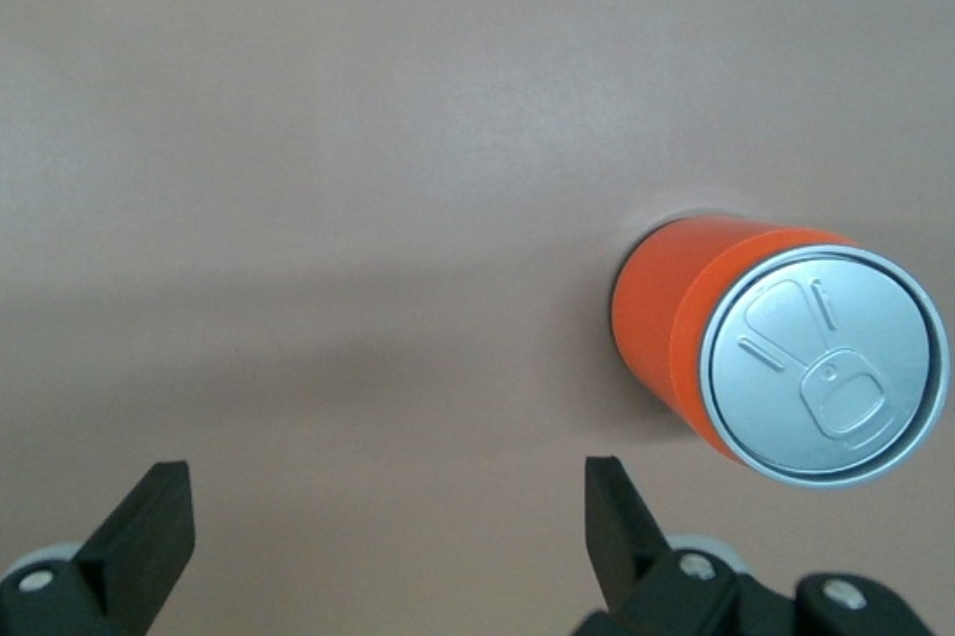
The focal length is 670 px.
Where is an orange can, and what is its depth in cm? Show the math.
Location: (792, 343)
Opposite edges: (727, 456), (831, 232)
Size in pixels = √((831 − 727)² + (456 − 232)²) = 247 px
Physical size ≈ 16.7 cm
Distance = focal length × physical size ÷ size in pixels = 670 × 16.7 ÷ 247 = 45.3 cm
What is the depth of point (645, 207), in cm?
63.6
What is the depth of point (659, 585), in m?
0.101
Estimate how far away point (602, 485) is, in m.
0.134
